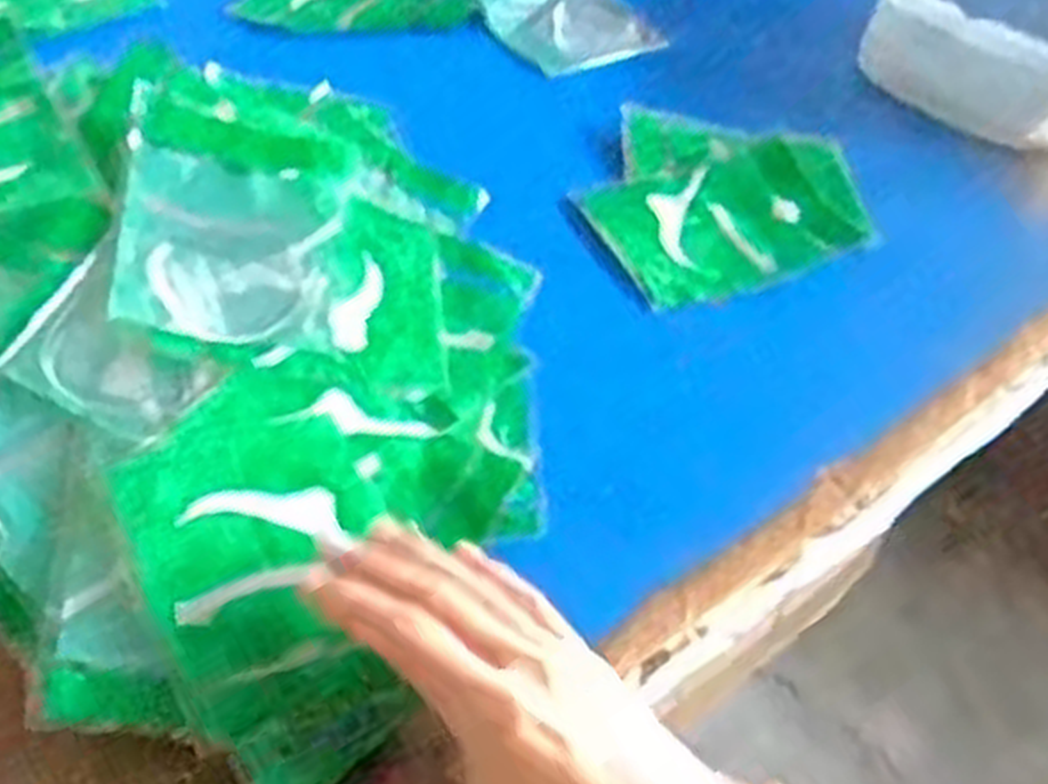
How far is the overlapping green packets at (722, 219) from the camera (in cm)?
72.0
